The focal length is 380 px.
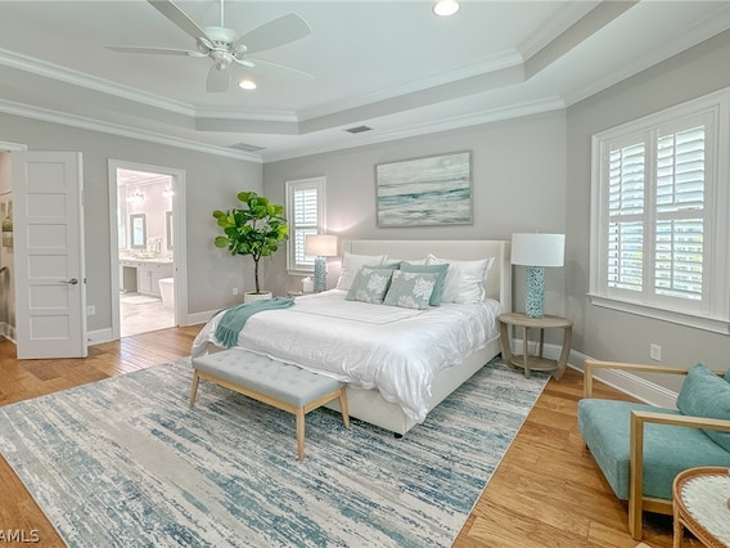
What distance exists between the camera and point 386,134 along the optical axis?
5231 mm

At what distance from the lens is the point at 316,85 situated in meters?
4.24

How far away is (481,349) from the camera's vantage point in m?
3.70

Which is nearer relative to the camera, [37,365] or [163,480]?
[163,480]

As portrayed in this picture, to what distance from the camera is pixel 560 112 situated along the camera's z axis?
13.3 ft

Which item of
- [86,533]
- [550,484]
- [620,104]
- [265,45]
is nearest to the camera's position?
[86,533]

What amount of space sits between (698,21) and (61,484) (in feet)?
16.1

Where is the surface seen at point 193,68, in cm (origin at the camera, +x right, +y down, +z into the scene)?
(-170, -203, 379)

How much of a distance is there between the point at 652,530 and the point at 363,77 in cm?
419

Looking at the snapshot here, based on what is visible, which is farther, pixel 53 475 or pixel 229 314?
pixel 229 314

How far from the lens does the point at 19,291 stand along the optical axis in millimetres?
4209

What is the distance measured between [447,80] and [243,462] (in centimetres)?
392

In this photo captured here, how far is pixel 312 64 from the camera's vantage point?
3.74m

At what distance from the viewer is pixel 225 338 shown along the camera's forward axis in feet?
11.3

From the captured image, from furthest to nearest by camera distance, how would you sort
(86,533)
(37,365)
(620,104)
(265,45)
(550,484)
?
1. (37,365)
2. (620,104)
3. (265,45)
4. (550,484)
5. (86,533)

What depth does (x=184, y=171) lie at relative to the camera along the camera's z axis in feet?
18.8

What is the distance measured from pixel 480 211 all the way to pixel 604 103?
1.58 m

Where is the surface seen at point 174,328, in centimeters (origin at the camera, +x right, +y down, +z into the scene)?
(-289, 82, 577)

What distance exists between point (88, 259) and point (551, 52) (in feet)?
18.3

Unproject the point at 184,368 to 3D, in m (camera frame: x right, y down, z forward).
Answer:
(-1.90, 0.99, 4.01)

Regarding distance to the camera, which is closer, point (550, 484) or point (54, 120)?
point (550, 484)

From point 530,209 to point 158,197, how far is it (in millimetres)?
8151

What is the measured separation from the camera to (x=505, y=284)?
4296 millimetres
